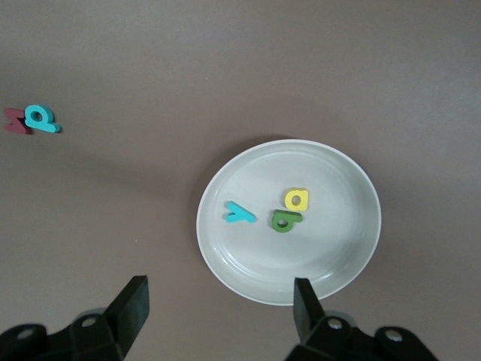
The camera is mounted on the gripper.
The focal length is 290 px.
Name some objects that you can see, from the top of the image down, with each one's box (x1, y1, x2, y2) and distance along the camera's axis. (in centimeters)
- red letter: [4, 108, 32, 134], 29.8 cm
- white plate: [197, 140, 381, 305], 33.6 cm

